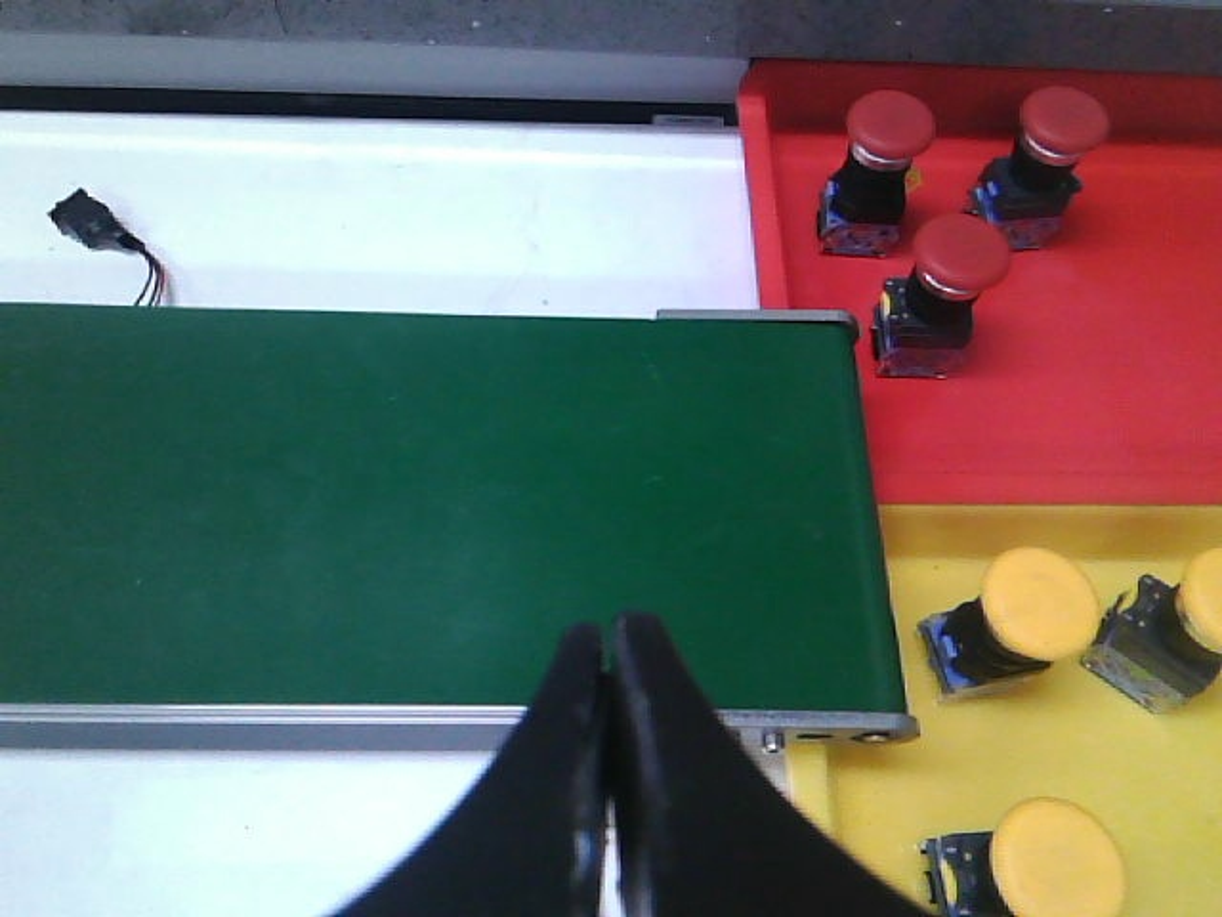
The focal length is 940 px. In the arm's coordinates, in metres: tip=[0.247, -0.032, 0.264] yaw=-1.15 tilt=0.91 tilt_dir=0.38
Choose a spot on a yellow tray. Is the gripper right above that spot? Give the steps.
Yellow tray: at (1129, 801)
Where the gripper would land: (593, 901)
Error right in the image: about 0.198 m
Error up in the image: about 0.032 m
Image right, in the arm's axes = (cos(yaw), sin(yaw)) = (cos(-1.15), sin(-1.15)) = (0.408, -0.913)
Image up, in the arm's axes = (-sin(yaw), cos(yaw)) = (0.913, 0.408)
Move = error right * image right + error up * image up = 0.198 * (0.408, -0.913) + 0.032 * (0.913, 0.408) = (0.110, -0.168) m
Target = tip + move = (0.247, -0.032) + (0.110, -0.168) = (0.357, -0.200) m
Distance to move = sqrt(0.110^2 + (-0.168)^2) = 0.201 m
Lined up (within 0.02 m)? 0.201 >= 0.02, so no
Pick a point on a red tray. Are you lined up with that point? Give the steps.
Red tray: at (1108, 402)
Where the gripper would land: (593, 901)
Error right in the image: about 0.234 m
Error up in the image: about 0.201 m
Image right, in the arm's axes = (cos(yaw), sin(yaw)) = (cos(-1.15), sin(-1.15)) = (0.408, -0.913)
Image up, in the arm's axes = (-sin(yaw), cos(yaw)) = (0.913, 0.408)
Move = error right * image right + error up * image up = 0.234 * (0.408, -0.913) + 0.201 * (0.913, 0.408) = (0.279, -0.132) m
Target = tip + move = (0.247, -0.032) + (0.279, -0.132) = (0.526, -0.164) m
Distance to move = sqrt(0.279^2 + (-0.132)^2) = 0.309 m
Lined up (within 0.02 m)? 0.309 >= 0.02, so no
